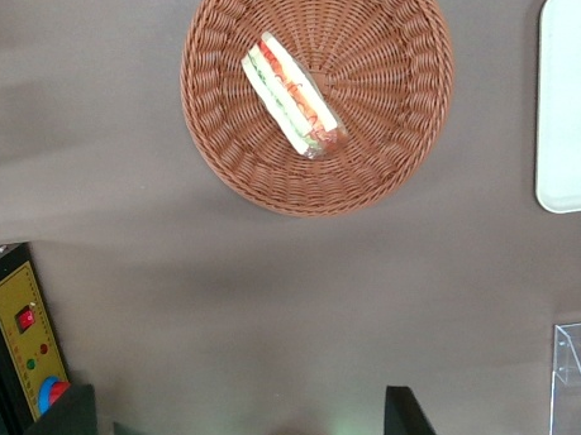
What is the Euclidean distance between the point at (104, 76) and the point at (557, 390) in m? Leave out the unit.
0.753

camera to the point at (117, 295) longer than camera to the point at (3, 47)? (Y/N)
Y

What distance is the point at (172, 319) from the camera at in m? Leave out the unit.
0.677

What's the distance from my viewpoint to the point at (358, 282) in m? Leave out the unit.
0.662

